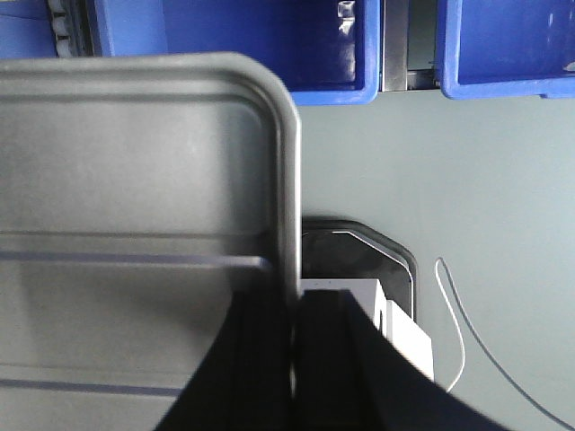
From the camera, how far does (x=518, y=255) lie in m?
0.956

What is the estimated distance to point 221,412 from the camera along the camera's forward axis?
72 mm

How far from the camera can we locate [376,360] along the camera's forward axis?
8.5 centimetres

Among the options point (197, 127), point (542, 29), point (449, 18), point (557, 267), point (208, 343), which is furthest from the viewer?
point (557, 267)

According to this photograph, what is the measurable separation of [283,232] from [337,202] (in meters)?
0.901

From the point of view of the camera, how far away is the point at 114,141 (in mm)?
119

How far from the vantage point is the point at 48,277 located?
0.130m

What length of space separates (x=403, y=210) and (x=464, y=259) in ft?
0.555

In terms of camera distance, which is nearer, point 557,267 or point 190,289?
point 190,289

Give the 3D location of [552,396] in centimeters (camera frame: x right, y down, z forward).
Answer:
(63.9, 47.3, 106.7)

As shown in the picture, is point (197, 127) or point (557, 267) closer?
point (197, 127)

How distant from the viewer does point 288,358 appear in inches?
3.83

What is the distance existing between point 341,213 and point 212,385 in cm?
94.6

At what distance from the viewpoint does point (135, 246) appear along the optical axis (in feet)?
0.417

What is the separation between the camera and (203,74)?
11.4cm

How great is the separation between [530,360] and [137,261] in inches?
45.34

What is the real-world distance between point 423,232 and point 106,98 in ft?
3.051

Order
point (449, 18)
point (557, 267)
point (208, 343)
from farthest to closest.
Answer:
point (557, 267) > point (449, 18) > point (208, 343)

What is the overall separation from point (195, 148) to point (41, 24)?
759 millimetres

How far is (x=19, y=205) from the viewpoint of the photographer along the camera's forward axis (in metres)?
0.127

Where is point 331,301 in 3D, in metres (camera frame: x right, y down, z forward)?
(0.011, 0.025, 0.111)

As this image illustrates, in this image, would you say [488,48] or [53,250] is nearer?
[53,250]

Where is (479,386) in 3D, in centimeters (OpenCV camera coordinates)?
(47.3, 45.9, 109.4)
